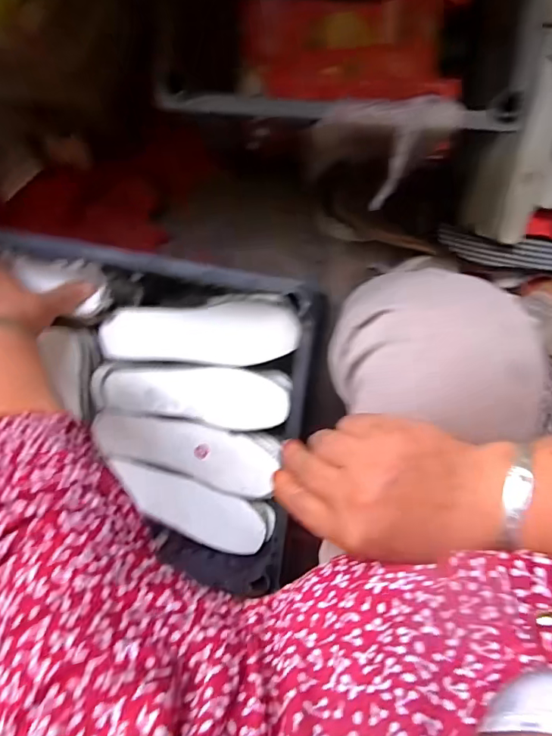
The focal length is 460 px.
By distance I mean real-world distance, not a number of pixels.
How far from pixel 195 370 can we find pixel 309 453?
1.014ft

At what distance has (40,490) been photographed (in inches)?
11.46

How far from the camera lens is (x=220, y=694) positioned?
194mm

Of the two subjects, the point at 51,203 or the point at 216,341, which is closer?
the point at 216,341

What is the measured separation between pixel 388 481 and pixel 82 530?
0.176 meters

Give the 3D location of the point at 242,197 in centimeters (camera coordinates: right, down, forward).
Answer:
(-4.6, -25.9, 73.8)

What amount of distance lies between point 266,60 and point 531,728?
677mm

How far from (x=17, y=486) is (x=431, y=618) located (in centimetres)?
24.8

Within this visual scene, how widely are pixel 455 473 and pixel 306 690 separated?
0.414ft

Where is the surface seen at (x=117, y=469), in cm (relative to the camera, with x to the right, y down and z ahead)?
(-18.6, 12.4, 57.0)

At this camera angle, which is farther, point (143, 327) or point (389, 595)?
point (143, 327)

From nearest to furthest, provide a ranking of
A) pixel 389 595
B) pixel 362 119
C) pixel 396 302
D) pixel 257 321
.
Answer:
pixel 389 595 → pixel 396 302 → pixel 362 119 → pixel 257 321

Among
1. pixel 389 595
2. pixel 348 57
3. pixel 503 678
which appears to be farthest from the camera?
pixel 348 57

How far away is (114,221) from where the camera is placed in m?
0.739

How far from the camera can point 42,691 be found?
188mm

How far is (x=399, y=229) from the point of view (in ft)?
2.089

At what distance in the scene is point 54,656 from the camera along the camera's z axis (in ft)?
0.666

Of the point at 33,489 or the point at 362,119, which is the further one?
the point at 362,119

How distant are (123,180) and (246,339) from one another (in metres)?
0.361

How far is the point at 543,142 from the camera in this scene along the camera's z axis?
0.571 meters

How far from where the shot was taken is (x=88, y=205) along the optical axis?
71.8 cm

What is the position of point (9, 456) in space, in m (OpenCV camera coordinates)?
(-0.174, 0.060, 0.322)

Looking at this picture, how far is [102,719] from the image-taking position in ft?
0.580
